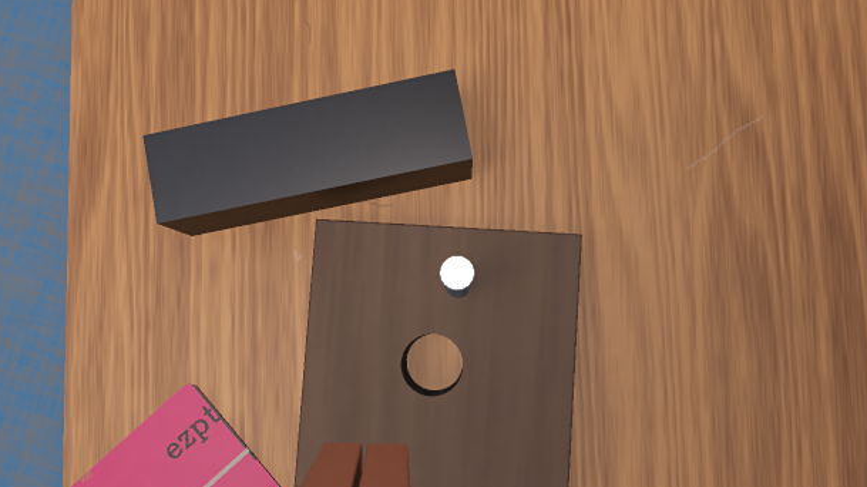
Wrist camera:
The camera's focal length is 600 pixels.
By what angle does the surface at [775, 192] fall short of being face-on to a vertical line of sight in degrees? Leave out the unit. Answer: 0
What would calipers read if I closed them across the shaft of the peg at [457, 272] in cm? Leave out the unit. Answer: 0.7
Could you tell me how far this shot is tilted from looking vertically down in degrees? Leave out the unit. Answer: 9
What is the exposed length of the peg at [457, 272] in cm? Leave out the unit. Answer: 3.2
